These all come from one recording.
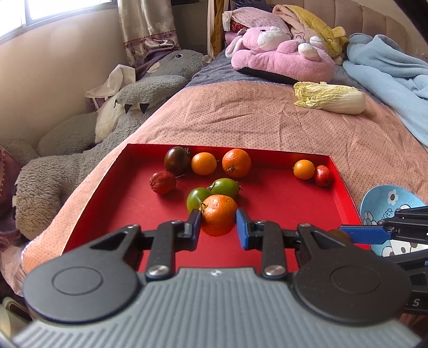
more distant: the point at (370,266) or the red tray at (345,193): the red tray at (345,193)
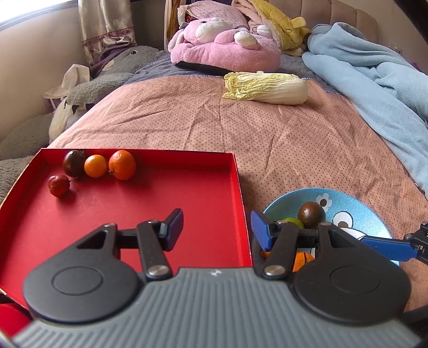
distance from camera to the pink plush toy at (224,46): 20.0 in
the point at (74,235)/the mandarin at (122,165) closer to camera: the point at (74,235)
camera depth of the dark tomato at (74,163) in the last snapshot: 9.1 in
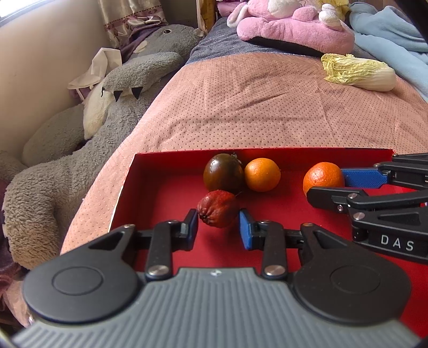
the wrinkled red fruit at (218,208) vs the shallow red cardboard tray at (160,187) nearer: the wrinkled red fruit
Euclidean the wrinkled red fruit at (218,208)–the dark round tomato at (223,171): 1.6 in
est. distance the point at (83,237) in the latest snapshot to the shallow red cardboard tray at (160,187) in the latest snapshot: 4.4 in
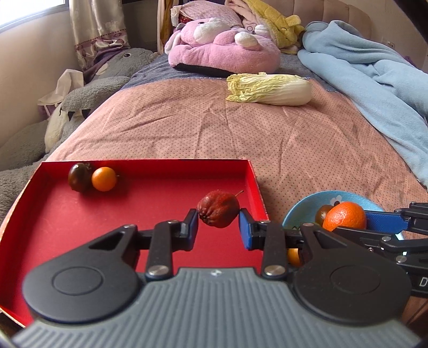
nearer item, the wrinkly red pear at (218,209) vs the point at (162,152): the wrinkly red pear at (218,209)
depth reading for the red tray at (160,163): 10.2 in
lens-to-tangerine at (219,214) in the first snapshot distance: 6.1 in
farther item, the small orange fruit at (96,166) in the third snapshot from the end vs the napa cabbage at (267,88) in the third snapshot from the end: the napa cabbage
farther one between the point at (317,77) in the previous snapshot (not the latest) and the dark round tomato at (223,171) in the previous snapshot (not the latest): the point at (317,77) in the previous snapshot (not the latest)
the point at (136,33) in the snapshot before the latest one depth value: 37.5 in
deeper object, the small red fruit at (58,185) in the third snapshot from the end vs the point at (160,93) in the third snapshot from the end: the point at (160,93) in the third snapshot from the end
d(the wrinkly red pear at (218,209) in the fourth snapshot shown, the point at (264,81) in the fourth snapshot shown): 14.7 in
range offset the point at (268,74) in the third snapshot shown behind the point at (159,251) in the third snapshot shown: 11.5 in
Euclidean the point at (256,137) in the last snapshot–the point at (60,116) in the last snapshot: 32.4 in
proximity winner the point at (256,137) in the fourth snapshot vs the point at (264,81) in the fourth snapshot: the point at (256,137) in the fourth snapshot
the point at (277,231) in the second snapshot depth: 4.1 in
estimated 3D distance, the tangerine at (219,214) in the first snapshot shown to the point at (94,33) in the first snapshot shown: 55.2 in
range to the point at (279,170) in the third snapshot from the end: 11.4 in
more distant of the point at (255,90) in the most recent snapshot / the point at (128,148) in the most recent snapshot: the point at (255,90) in the most recent snapshot
